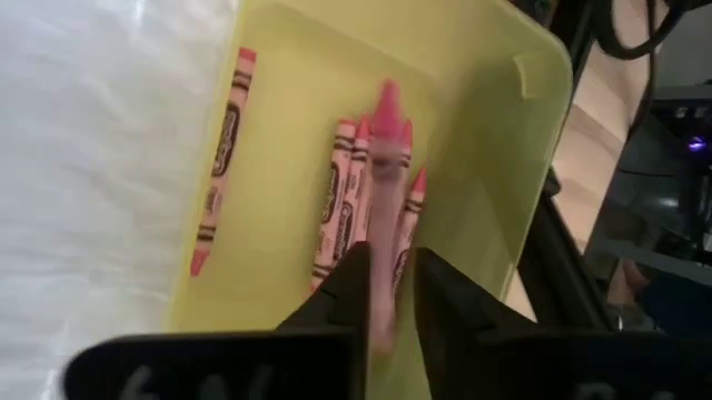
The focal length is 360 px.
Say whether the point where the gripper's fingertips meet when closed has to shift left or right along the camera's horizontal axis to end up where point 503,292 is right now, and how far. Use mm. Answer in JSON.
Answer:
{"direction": "right", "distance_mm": 52}

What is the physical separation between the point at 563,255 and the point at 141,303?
6.87 inches

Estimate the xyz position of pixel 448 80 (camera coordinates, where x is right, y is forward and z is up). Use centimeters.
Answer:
(4.7, 18.9, 6.3)

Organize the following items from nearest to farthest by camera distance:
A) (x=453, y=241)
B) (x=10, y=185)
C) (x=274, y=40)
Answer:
(x=10, y=185) < (x=274, y=40) < (x=453, y=241)

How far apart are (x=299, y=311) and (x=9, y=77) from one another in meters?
0.130

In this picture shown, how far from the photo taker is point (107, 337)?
145 mm

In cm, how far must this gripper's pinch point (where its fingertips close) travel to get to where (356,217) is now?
7.0

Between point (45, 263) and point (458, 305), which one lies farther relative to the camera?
point (45, 263)

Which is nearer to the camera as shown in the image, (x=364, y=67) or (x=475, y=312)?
(x=475, y=312)

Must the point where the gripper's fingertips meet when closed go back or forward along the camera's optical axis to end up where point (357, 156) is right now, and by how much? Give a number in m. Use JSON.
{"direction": "forward", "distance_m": 0.066}

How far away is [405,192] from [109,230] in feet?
0.432

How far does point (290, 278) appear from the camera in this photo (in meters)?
0.179

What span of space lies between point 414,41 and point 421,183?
0.071 meters

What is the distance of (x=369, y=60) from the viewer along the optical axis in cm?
17.4

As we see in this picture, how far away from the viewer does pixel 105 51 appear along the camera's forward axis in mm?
126

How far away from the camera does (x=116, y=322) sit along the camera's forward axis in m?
0.145

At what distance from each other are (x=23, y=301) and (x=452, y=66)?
20.6 centimetres

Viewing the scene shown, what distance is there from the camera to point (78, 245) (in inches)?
5.29

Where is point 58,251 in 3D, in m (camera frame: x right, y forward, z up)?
(-0.111, 0.132, -0.019)

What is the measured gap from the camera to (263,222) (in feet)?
0.549

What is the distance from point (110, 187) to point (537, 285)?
6.80 inches

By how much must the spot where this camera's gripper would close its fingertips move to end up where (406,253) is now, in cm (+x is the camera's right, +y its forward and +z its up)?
(1.6, 8.7, -1.0)

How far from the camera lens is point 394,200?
182 mm

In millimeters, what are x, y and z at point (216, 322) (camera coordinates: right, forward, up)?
(-65, 163, -55)

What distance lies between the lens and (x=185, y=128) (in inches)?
5.61

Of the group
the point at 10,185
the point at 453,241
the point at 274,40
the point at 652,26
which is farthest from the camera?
the point at 652,26

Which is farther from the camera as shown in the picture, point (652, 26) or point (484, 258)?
point (652, 26)
